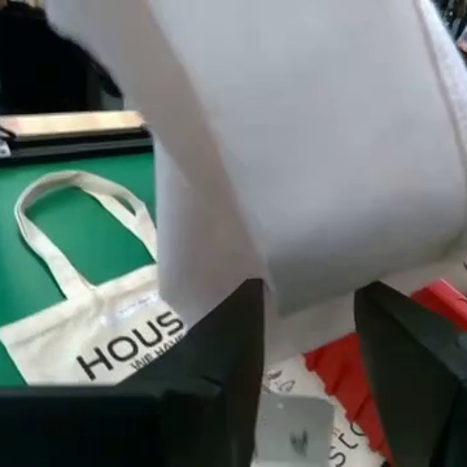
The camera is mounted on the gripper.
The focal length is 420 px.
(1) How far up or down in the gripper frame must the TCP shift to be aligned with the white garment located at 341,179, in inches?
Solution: up by 1.3 inches
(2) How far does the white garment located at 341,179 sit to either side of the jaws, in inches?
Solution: right by 0.3 inches
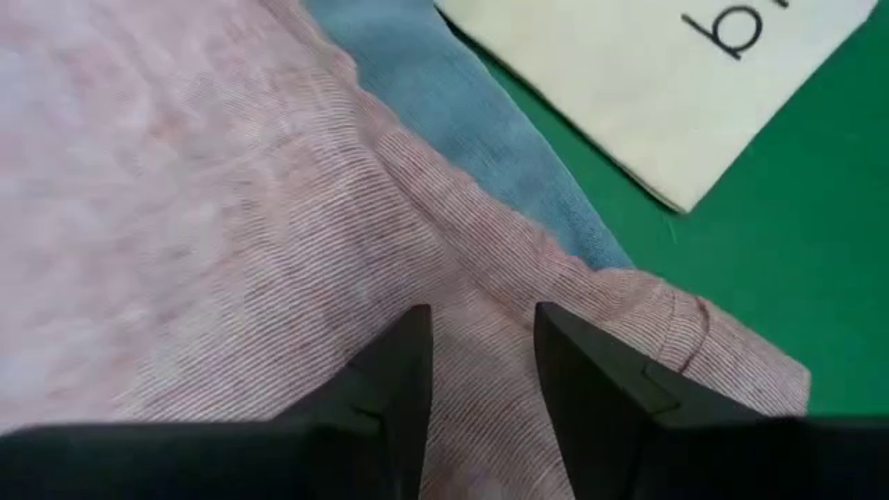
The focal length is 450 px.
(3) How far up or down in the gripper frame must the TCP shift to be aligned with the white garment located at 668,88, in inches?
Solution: up by 2.1 inches
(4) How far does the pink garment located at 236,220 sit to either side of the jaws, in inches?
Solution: left by 2.5 inches
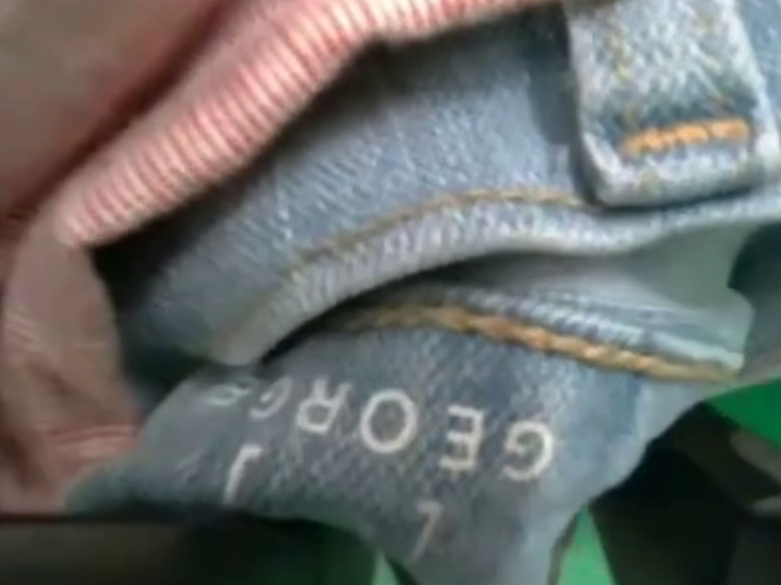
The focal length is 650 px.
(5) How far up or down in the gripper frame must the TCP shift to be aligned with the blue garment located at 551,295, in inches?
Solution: up by 1.2 inches
